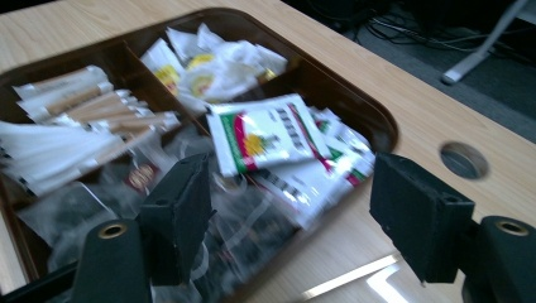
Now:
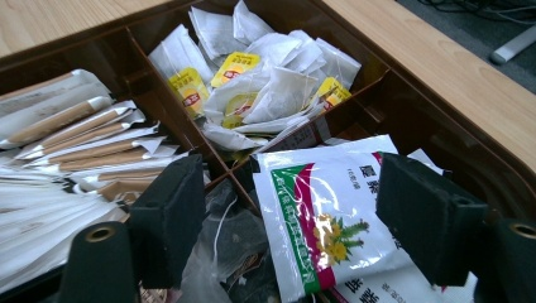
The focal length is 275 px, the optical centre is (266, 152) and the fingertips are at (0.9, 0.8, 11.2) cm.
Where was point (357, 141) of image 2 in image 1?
[276, 97]
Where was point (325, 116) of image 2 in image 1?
[261, 88]
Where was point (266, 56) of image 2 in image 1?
[219, 55]
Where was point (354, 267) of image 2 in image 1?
[268, 157]
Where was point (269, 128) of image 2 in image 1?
[221, 95]
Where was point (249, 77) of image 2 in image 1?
[207, 66]
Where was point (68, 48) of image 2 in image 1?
[84, 53]
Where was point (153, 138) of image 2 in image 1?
[143, 107]
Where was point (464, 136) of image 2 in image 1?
[356, 99]
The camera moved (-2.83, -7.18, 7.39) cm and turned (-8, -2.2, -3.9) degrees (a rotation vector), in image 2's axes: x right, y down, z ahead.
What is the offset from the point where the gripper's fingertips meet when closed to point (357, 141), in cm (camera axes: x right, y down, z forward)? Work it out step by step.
In image 1: (276, 97)
Lens distortion: small
With the camera's turn undone = (276, 97) rotated by (8, 2.2, 3.9) degrees = (292, 57)
Disparity in y = 57 − 141 = -84 px
Pixels from centre = 57 − 152 = -95 px
Depth = (focal length × move down − pixels from centre × move ahead) / disparity = (275 × (-7.18) − (-95) × 7.39) / (-84) = (-1974.5 − (-702.05)) / (-84) = -1272.45 / (-84) = 15.1 cm
Right of the camera = (x − centre x) × depth / focal length = (357 − 266) × 15.1 / 275 = 5.0 cm
Down from the camera = (y − centre y) × depth / focal length = (141 − 152) × 15.1 / 275 = -0.6 cm
Offset = (right, down, depth) − fingertips = (5.0, -0.6, 15.1) − (0.9, 0.8, 11.2) = (4.1, -1.4, 3.9) cm
Is that point where the fingertips would close? no
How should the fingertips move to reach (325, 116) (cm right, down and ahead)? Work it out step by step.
In image 1: (261, 88)
Lens distortion: small
With the camera's turn undone = (261, 88) rotated by (8, 2.2, 3.9) degrees = (277, 46)
Disparity in y = 46 − 116 = -70 px
Pixels from centre = 46 − 152 = -106 px
Depth = (focal length × move down − pixels from centre × move ahead) / disparity = (275 × (-7.18) − (-106) × 7.39) / (-70) = (-1974.5 − (-783.34)) / (-70) = -1191.16 / (-70) = 17.0 cm
Right of the camera = (x − centre x) × depth / focal length = (325 − 266) × 17.0 / 275 = 3.6 cm
Down from the camera = (y − centre y) × depth / focal length = (116 − 152) × 17.0 / 275 = -2.2 cm
Offset = (right, down, depth) − fingertips = (3.6, -2.2, 17.0) − (0.9, 0.8, 11.2) = (2.7, -3.0, 5.8) cm
Is that point where the fingertips would close? no
